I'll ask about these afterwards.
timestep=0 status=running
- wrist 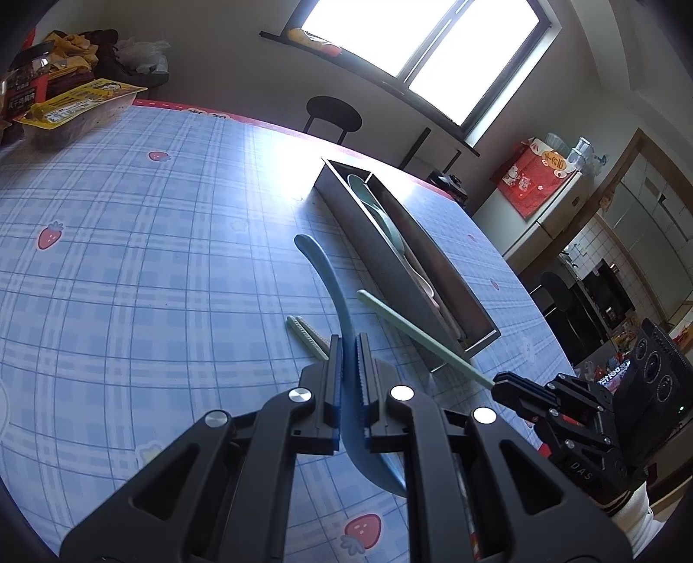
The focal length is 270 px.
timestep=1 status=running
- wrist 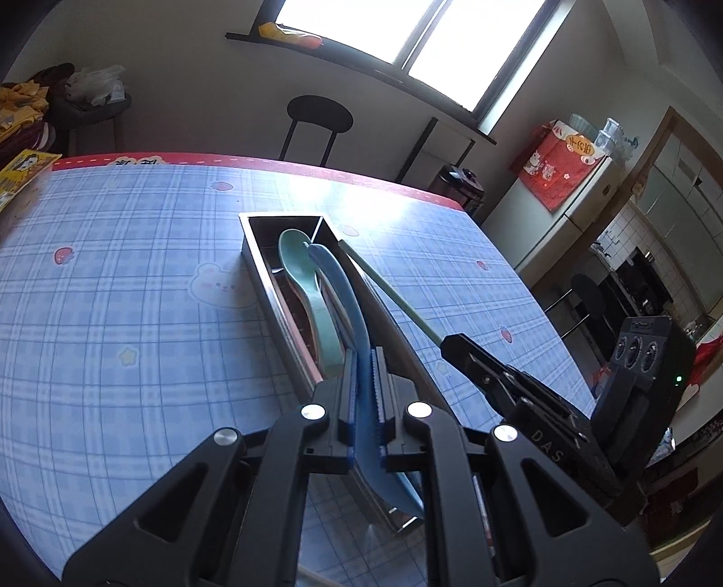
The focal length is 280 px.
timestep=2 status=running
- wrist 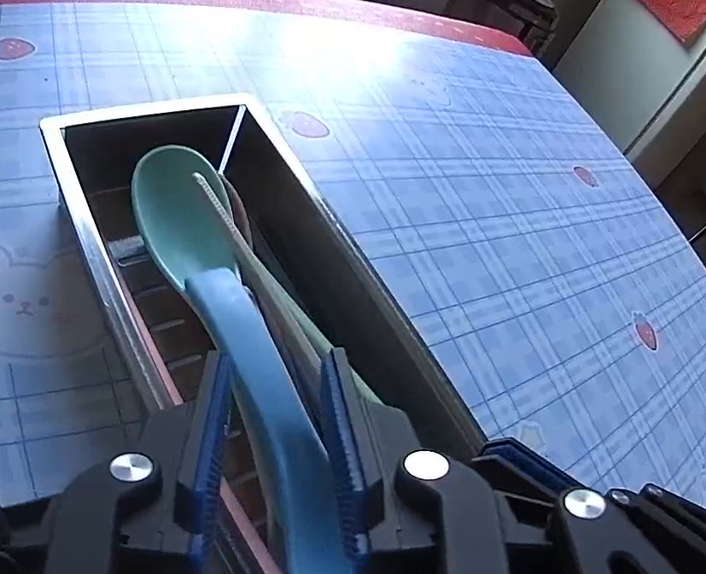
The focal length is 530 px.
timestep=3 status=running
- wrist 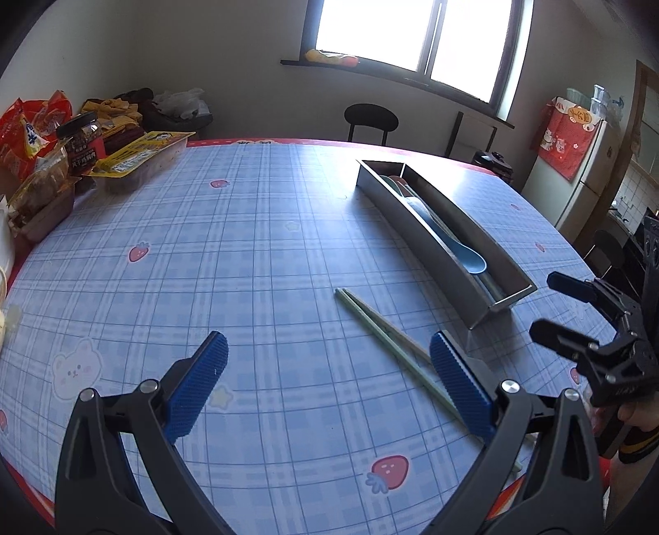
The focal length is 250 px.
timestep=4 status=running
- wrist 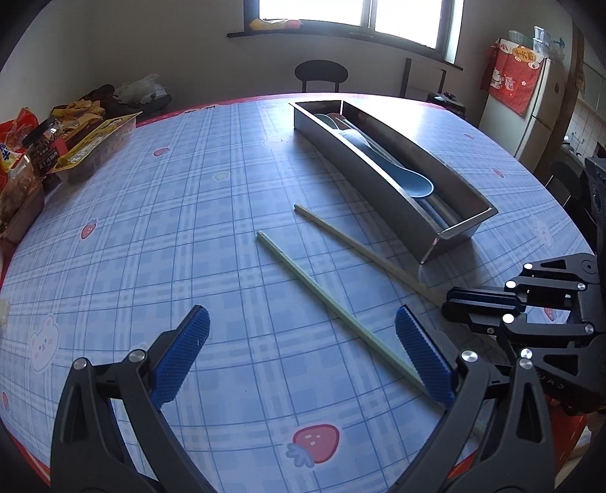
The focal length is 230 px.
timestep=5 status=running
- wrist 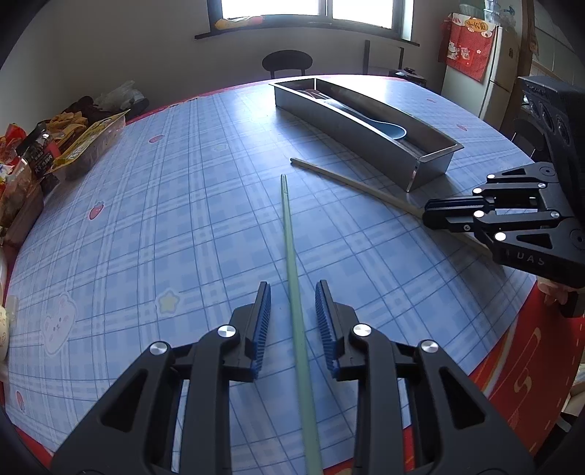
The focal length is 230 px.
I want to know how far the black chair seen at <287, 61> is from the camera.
86.9 cm
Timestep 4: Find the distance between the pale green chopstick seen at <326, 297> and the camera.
14.5 cm
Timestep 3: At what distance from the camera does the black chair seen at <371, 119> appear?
99.9 cm
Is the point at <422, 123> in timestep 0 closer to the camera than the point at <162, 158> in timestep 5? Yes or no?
no
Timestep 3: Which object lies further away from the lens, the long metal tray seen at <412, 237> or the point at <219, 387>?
the long metal tray seen at <412, 237>
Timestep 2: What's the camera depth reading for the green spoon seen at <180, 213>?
18.9 cm
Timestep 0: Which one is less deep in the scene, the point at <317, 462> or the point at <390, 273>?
the point at <317, 462>
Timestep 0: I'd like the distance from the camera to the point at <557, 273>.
267.1 cm
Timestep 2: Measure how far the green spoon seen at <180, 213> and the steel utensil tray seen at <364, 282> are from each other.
7.3 cm
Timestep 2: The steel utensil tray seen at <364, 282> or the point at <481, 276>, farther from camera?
the point at <481, 276>
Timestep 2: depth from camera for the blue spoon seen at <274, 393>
14.8 cm
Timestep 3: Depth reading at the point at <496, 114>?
129.6 cm
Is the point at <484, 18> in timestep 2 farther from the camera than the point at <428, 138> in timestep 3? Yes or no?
no
